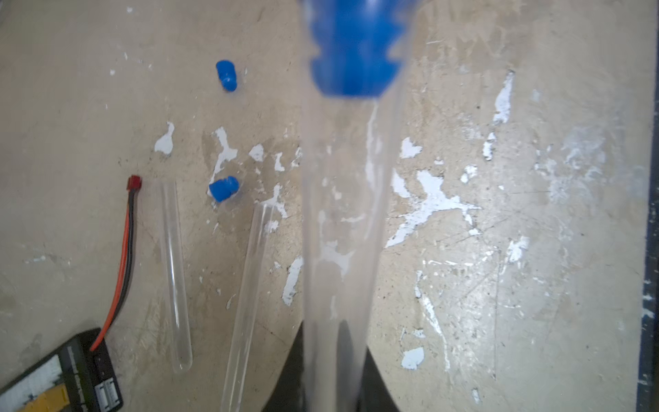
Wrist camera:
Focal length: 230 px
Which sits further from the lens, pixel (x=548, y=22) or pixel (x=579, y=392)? Pixel (x=548, y=22).
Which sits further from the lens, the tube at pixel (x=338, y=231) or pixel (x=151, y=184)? Pixel (x=151, y=184).
